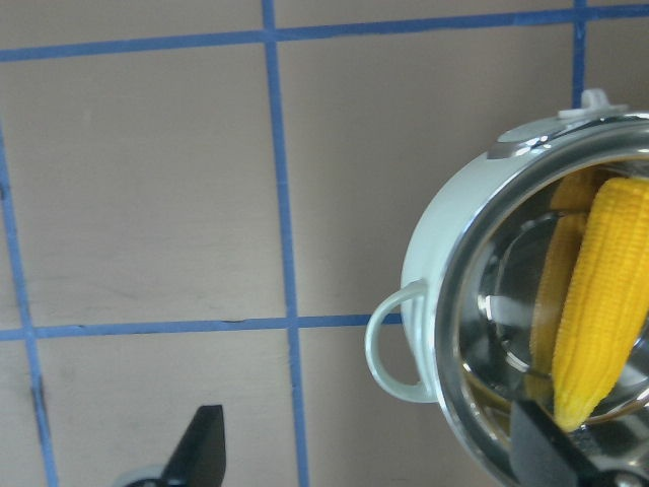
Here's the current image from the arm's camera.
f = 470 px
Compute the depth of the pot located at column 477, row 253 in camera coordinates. About 27.2 cm
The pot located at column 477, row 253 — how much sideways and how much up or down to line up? Right 7.4 cm, up 4.1 cm
